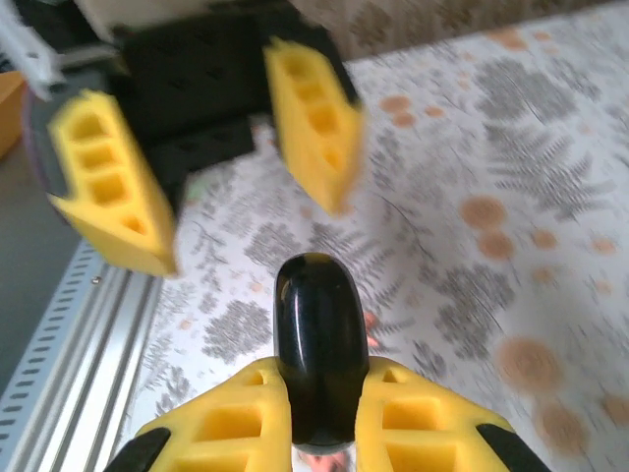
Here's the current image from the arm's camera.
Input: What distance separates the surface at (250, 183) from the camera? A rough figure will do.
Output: 0.46 metres.
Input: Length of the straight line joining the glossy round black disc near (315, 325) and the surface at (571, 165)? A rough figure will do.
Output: 0.39 metres.
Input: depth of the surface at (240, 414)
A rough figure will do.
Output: 0.07 metres.
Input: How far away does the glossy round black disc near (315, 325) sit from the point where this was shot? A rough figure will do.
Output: 0.08 metres.
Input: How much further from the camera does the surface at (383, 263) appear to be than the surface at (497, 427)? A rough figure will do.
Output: 0.29 metres.
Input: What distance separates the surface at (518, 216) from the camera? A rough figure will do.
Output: 0.35 metres.
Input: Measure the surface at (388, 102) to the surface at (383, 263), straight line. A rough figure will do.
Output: 0.26 metres.
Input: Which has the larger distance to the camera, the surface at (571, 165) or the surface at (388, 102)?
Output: The surface at (388, 102).
